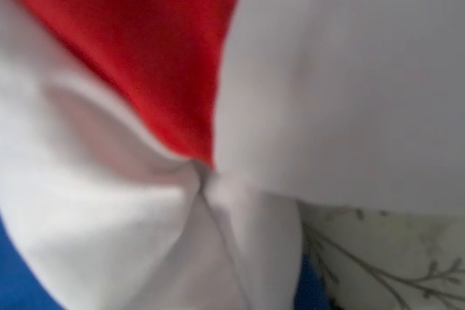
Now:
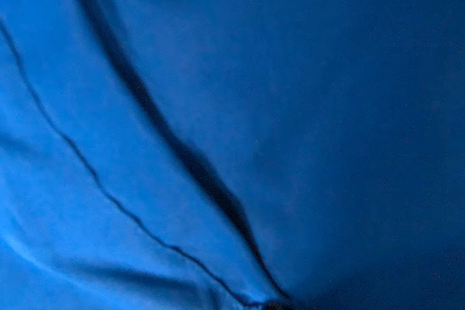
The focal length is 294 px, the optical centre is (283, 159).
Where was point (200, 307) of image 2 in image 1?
out of view
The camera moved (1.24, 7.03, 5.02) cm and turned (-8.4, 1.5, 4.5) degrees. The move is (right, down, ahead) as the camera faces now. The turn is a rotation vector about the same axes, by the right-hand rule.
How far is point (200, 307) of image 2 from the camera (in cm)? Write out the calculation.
Same point in image 1: out of view, so can't triangulate
Depth by eye ≈ 8.9 cm
